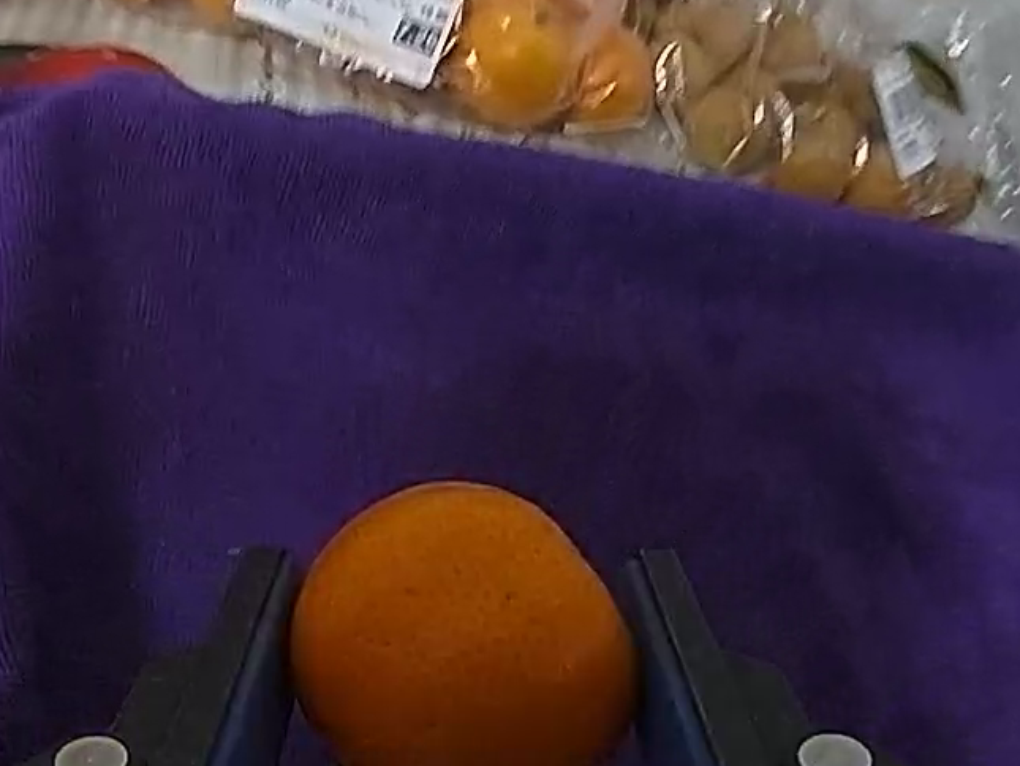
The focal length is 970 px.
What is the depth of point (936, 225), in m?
0.27
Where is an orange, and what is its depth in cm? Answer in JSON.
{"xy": [460, 654], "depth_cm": 9.6}
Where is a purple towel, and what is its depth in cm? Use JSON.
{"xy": [179, 325], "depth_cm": 17.7}
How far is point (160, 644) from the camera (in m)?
0.15
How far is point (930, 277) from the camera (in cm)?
24.1
